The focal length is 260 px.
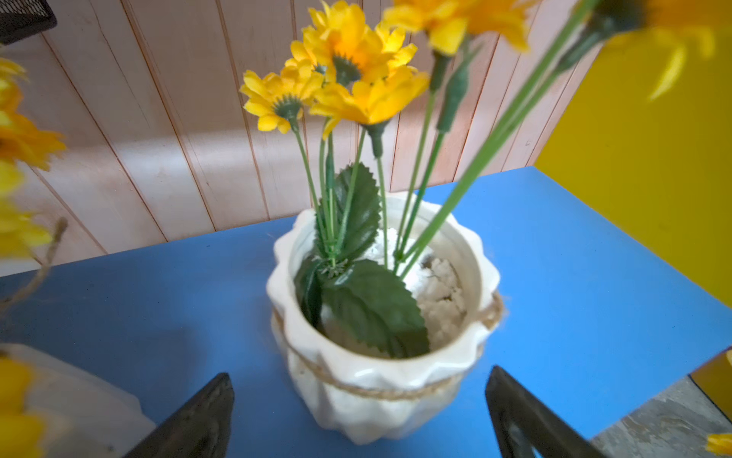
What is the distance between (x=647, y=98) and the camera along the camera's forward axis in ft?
0.654

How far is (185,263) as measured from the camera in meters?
0.175

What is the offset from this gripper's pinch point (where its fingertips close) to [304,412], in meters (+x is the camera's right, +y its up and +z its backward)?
(-0.027, -0.031, -0.031)

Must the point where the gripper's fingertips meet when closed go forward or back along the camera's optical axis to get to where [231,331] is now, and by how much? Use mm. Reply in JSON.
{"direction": "forward", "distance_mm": 54}

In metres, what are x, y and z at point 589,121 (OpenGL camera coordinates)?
(0.213, 0.098, -0.237)

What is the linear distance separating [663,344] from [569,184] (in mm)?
152

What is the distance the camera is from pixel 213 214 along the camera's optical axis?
363mm

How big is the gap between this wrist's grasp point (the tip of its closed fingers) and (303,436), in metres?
0.054

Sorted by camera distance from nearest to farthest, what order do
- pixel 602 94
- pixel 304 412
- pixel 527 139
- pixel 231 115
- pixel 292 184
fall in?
pixel 304 412, pixel 602 94, pixel 231 115, pixel 292 184, pixel 527 139

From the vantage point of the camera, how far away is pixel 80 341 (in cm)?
13.9

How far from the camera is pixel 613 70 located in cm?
21.5

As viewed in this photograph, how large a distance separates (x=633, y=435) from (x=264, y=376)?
361 millimetres

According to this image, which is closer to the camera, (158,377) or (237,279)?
(158,377)

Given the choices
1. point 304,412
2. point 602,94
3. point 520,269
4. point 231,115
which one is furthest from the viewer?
point 231,115

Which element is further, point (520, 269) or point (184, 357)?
point (520, 269)

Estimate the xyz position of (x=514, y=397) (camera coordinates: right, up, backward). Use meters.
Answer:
(0.049, -0.048, -0.081)

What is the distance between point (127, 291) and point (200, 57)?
8.62 inches

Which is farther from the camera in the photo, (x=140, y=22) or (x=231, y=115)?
(x=231, y=115)

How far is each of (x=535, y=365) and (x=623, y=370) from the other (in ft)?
0.177

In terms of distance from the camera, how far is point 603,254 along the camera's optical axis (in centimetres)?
21.1

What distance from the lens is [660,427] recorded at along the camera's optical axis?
258 mm

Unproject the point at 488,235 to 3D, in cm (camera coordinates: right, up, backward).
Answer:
(10.9, -0.1, -21.6)

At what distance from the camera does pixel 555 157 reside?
27.0 cm

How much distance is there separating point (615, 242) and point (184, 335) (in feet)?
1.090

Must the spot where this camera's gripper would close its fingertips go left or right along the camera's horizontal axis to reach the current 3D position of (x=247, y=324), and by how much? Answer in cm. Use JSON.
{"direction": "left", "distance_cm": 6.7}

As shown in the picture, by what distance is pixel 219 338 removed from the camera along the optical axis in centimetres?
14.6

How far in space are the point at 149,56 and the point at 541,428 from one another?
365 mm
